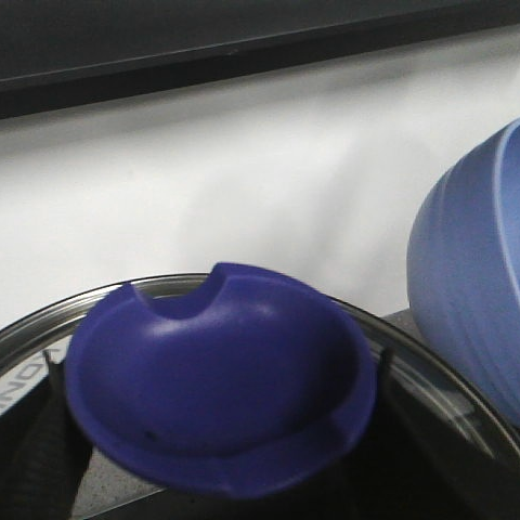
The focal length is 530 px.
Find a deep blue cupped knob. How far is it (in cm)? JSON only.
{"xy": [228, 389], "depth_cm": 11.1}
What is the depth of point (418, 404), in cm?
9.7
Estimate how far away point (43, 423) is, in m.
0.10
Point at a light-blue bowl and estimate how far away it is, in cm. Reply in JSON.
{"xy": [488, 259], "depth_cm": 22.6}
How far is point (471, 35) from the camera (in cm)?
43.5
